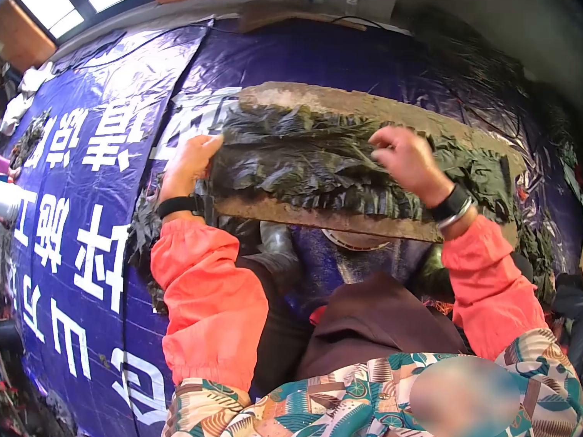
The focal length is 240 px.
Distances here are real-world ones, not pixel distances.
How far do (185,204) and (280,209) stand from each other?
6.20 inches

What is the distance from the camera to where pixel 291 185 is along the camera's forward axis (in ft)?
1.31

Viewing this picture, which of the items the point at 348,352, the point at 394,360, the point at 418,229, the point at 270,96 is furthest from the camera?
the point at 270,96

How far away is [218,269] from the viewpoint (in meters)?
0.27

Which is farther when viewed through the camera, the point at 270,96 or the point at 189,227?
the point at 270,96

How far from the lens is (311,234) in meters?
0.79

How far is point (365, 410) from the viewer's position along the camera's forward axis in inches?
6.31

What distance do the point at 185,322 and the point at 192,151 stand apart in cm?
24.7

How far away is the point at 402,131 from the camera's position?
0.31 meters

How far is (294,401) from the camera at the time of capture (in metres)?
0.19

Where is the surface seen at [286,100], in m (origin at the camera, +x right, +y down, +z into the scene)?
(-0.010, -0.241, 0.440)

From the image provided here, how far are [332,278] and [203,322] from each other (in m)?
0.56

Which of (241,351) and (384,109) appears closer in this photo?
(241,351)

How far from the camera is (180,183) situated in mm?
306

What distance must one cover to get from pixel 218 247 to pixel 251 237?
0.48 meters

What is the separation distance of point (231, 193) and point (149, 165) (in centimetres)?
72.2

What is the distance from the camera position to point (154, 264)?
26.9 cm

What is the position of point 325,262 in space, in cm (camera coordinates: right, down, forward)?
(11.0, 14.5, 75.7)

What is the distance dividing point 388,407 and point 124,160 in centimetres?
121.2

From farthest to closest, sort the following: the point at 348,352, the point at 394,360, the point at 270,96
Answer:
1. the point at 270,96
2. the point at 348,352
3. the point at 394,360

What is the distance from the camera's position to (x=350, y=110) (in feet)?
1.42

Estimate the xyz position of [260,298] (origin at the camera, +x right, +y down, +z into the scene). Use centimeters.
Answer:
(-4.3, 11.2, 31.6)
